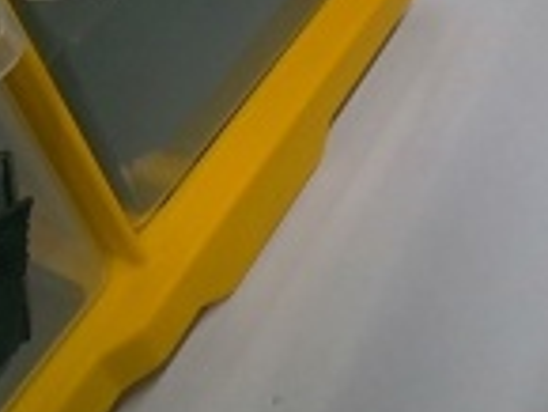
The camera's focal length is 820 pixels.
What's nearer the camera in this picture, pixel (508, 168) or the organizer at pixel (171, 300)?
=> The organizer at pixel (171, 300) is closer to the camera.
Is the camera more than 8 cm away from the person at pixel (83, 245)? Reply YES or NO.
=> I don't see the person anywhere in the frame.
